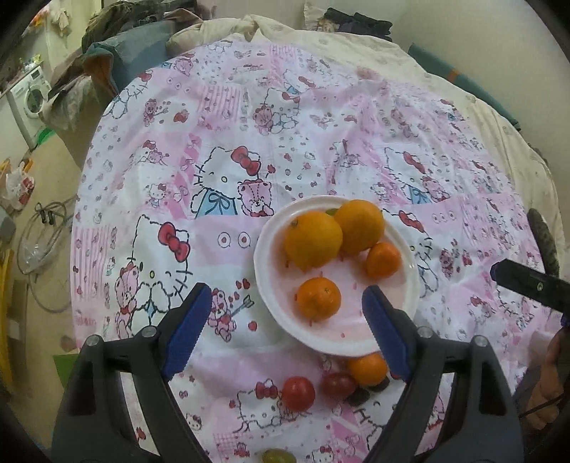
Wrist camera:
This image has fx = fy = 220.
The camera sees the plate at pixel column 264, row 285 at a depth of 8 inches.
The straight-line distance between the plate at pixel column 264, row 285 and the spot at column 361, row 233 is 5 inches.
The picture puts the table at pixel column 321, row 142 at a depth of 13 inches.
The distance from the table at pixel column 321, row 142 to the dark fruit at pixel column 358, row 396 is 14 inches.
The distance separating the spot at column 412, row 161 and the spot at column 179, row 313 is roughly 18 inches.
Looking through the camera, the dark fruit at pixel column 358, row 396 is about 7 inches away.
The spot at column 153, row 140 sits 11 inches from the camera.
